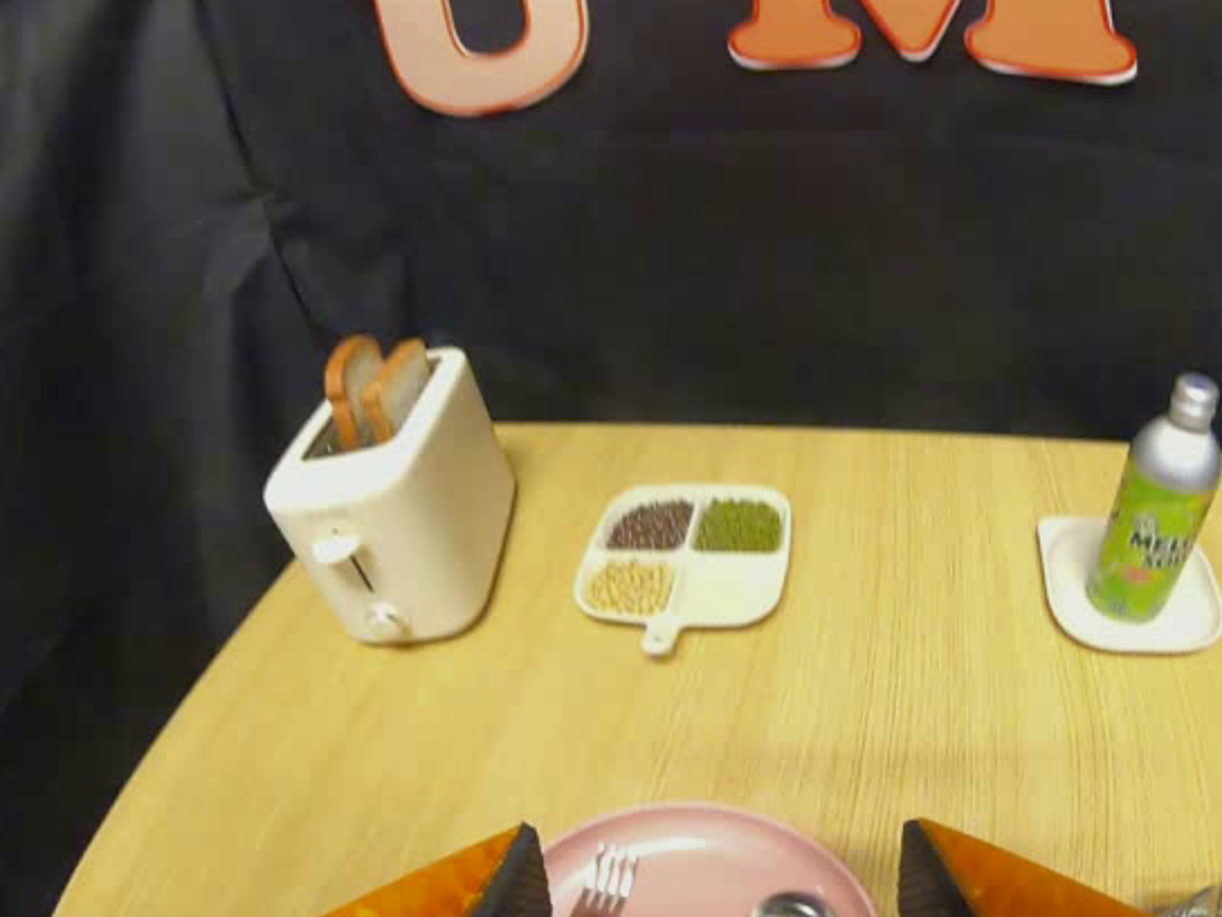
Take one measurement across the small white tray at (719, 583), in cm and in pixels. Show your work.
Real size ~ 16.1 cm
Opposite edges: (578, 570), (785, 570)
Apparent size = 785 - 578 = 207 px
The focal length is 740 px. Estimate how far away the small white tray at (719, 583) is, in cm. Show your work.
Depth = focal length * real size / apparent size = 740 * 16.1 / 207 = 57.6 cm
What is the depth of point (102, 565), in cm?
68.7
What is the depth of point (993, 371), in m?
0.693
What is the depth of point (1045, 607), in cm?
49.6
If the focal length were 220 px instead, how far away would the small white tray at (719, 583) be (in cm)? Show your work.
Depth = focal length * real size / apparent size = 220 * 16.1 / 207 = 17.1 cm
